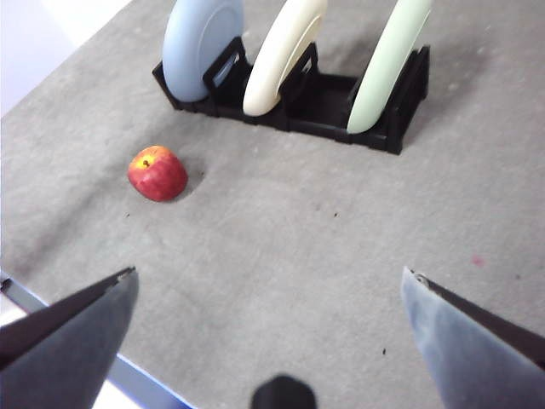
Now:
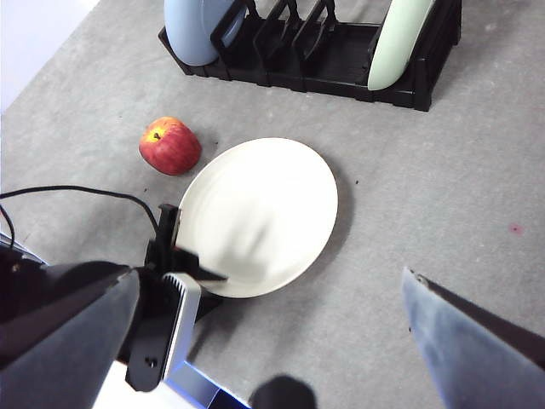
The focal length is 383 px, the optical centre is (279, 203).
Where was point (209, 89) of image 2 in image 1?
[197, 124]
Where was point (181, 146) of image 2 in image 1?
[170, 173]
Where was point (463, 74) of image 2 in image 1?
[430, 125]
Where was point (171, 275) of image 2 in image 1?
moved
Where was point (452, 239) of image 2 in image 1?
[422, 269]
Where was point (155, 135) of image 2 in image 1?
[144, 162]
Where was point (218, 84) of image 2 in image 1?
[206, 120]
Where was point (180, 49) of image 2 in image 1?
[174, 85]
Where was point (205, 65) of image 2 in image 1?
[195, 101]
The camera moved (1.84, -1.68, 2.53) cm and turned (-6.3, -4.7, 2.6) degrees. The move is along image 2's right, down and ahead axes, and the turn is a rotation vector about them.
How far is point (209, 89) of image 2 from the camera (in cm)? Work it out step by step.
In image 1: (197, 124)
Lens distortion: small
Corrected for the turn = (197, 124) rotated by (6.3, 4.7, -2.6) degrees = (223, 84)
Parallax in x = 223 - 209 = 14 px
Pixels from centre = 223 - 279 = -56 px
Depth = (focal length × move right - pixels from centre × move ahead) / parallax = (383 × 1.84 - (-56) × 2.53) / 14 = (704.72 - (-141.68)) / 14 = 846.4 / 14 = 60.5 cm
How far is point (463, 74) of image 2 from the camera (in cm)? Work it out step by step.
In image 1: (430, 125)
Lens distortion: small
Corrected for the turn = (430, 125) rotated by (6.3, 4.7, -2.6) degrees = (468, 68)
Parallax in y = 68 - 74 = -6 px, too small to triangulate
Estimated depth ≈ 44.8 cm
